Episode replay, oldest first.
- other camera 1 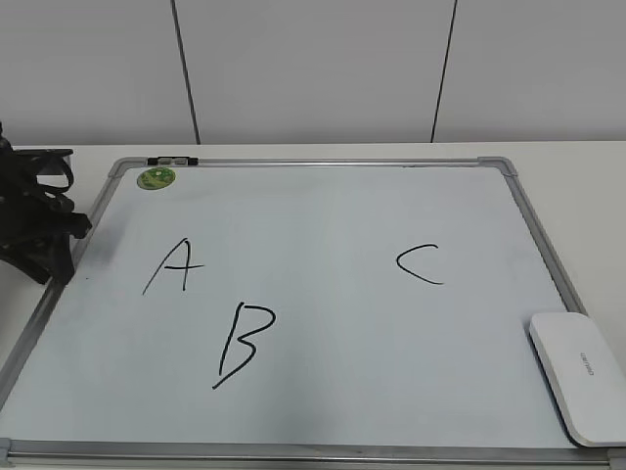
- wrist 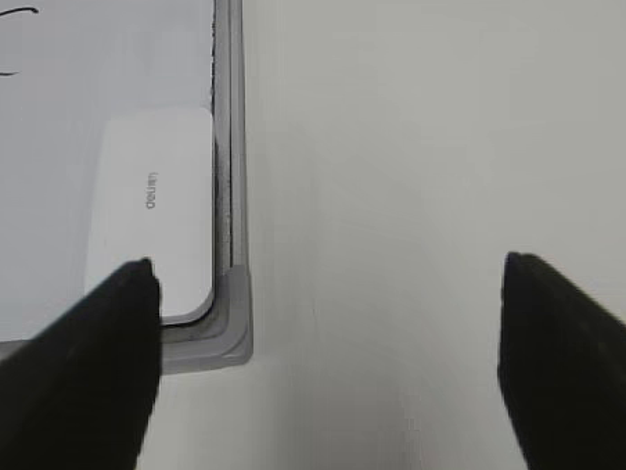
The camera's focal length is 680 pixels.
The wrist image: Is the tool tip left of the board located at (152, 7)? No.
